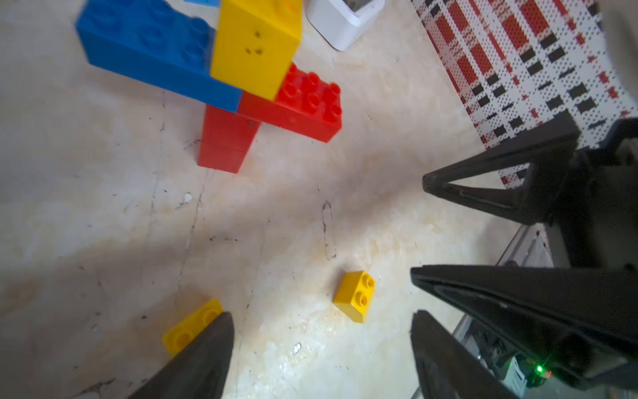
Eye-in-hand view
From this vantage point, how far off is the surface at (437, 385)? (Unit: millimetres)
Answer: approximately 78 mm
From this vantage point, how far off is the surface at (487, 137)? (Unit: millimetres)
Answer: approximately 560 mm
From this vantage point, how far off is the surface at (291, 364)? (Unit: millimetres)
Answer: approximately 177 mm
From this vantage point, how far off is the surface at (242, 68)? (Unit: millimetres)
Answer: approximately 106 mm
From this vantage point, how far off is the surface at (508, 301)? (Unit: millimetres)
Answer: approximately 95 mm
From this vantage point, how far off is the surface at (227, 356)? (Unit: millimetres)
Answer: approximately 90 mm
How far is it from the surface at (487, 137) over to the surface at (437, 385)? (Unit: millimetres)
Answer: approximately 642 mm
